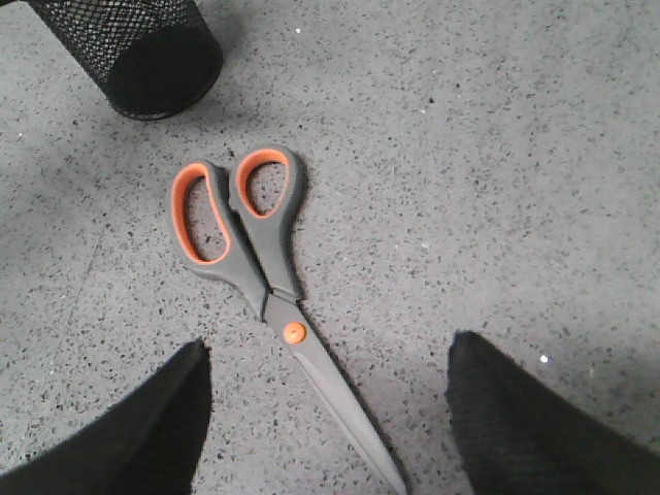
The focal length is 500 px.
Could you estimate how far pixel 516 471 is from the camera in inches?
3.15

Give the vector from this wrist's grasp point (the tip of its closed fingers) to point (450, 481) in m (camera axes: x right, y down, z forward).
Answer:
(0.044, 0.061, 0.076)

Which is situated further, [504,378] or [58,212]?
[58,212]

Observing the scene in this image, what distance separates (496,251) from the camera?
9.13 inches

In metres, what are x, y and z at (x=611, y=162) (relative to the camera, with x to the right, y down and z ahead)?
(0.131, -0.035, 0.240)

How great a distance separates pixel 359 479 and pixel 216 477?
0.061 m

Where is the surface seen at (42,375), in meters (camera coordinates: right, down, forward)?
(-0.145, 0.069, 0.254)

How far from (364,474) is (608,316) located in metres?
0.118

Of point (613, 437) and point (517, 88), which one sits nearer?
point (613, 437)

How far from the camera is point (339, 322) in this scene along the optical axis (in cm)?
23.3

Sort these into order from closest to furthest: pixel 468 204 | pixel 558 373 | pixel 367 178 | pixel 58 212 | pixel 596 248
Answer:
pixel 558 373, pixel 596 248, pixel 468 204, pixel 367 178, pixel 58 212

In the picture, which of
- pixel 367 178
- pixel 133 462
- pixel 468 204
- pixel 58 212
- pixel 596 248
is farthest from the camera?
pixel 58 212

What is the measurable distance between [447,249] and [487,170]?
48mm

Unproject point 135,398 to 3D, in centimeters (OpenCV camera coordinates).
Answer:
(-3.4, 2.8, 8.7)

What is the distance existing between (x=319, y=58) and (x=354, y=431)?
223 millimetres

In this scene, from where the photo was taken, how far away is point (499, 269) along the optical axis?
22.7 cm

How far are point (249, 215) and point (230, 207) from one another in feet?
0.051

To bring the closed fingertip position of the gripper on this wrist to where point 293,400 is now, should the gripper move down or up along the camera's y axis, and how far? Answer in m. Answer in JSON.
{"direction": "down", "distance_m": 0.040}

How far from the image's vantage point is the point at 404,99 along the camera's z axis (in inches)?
11.32

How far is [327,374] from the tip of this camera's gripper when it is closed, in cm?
10.4

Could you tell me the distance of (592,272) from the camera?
218 millimetres

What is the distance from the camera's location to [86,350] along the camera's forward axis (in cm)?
25.6

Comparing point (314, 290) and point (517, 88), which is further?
point (517, 88)

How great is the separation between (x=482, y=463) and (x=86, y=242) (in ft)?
0.851

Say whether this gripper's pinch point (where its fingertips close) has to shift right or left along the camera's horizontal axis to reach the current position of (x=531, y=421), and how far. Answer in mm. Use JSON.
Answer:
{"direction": "right", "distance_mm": 29}

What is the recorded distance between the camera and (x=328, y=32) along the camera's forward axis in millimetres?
329

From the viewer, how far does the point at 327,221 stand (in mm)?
261
